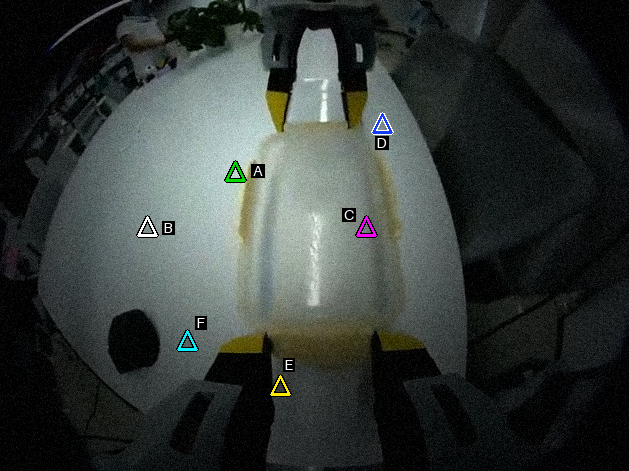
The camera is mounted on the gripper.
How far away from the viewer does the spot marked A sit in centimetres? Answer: 23.1
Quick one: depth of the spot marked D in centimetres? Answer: 26.4
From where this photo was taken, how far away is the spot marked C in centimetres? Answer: 16.4
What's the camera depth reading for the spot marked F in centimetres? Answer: 15.5
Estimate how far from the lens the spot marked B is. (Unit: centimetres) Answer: 20.6
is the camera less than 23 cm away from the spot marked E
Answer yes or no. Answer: Yes.
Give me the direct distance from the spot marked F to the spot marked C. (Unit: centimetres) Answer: 20.0
